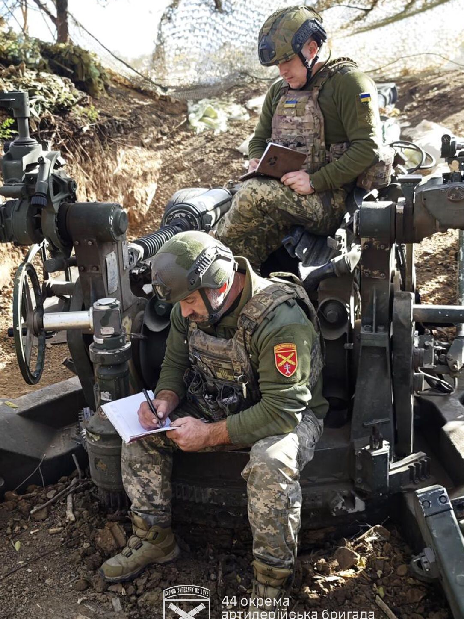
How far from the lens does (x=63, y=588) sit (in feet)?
12.6

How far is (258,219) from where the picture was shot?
4.68 metres

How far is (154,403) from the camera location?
3.83 m

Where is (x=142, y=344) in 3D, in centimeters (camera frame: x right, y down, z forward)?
(-53, 21, 454)

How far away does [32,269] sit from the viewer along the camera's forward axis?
3.94 meters

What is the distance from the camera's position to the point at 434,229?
3.79 meters

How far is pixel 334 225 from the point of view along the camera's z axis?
15.6ft

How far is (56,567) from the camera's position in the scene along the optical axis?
4.02m

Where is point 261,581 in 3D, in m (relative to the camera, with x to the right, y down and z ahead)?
(0.13, 1.24, 3.52)

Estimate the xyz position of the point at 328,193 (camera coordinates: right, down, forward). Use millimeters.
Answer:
(585, -709, 4654)

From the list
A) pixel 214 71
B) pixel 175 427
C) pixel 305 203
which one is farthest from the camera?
pixel 214 71

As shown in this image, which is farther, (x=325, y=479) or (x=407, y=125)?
(x=407, y=125)

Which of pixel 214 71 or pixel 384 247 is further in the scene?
pixel 214 71

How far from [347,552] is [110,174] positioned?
22.1ft

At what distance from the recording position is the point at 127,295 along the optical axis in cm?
463

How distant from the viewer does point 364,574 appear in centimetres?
381

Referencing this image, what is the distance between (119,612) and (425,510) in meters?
1.61

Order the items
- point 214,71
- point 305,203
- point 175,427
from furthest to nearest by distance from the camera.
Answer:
point 214,71 → point 305,203 → point 175,427

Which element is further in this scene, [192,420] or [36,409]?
[36,409]

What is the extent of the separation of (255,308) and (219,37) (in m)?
7.32

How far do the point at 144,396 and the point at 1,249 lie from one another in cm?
464

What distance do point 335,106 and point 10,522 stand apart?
309 centimetres

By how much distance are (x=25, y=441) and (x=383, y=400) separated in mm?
2207
